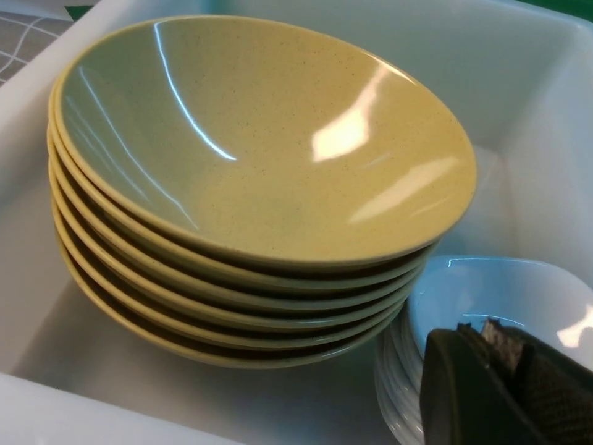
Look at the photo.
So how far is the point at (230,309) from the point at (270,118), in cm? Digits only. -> 17.8
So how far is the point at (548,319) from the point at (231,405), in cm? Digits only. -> 20.1
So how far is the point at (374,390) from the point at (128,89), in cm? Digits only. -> 24.8
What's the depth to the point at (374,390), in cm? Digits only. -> 37.4
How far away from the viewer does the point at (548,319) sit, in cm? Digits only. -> 35.0
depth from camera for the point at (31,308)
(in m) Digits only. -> 0.339
